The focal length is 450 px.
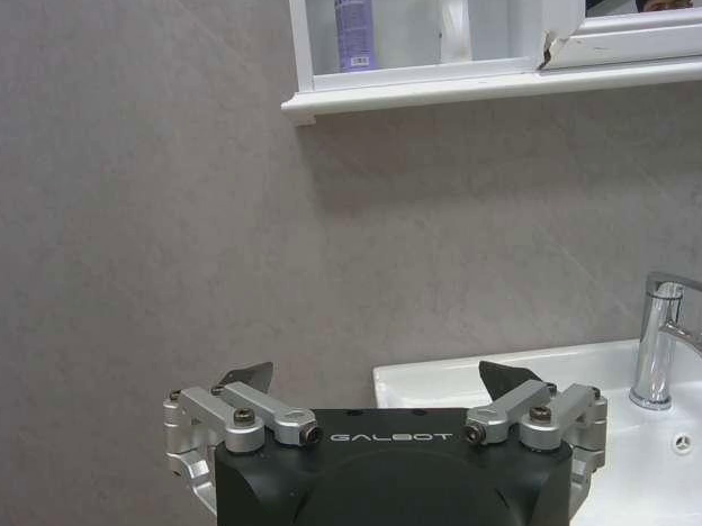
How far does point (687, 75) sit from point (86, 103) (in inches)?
29.70

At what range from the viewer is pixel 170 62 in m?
0.597

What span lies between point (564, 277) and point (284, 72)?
50.3 cm

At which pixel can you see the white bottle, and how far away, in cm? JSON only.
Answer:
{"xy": [455, 26], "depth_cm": 51.5}

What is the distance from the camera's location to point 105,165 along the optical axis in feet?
2.038

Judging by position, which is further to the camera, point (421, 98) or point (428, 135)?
point (428, 135)

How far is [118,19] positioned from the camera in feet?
1.920

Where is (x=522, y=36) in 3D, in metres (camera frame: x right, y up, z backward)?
(0.211, 0.279, -0.543)

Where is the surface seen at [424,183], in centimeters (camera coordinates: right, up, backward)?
(10.5, 11.3, -63.2)

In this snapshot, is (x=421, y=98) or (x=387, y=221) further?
(x=387, y=221)

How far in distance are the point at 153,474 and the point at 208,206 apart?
17.85 inches

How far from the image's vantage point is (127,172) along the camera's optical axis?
2.045ft

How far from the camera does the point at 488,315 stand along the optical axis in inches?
26.54

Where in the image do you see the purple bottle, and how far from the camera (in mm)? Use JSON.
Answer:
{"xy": [354, 30], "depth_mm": 517}

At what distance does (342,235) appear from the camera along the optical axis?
0.645 metres

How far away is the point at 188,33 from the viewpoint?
0.591m

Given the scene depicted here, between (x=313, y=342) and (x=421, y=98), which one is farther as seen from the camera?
(x=313, y=342)

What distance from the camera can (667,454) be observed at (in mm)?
580

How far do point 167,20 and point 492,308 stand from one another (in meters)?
0.608
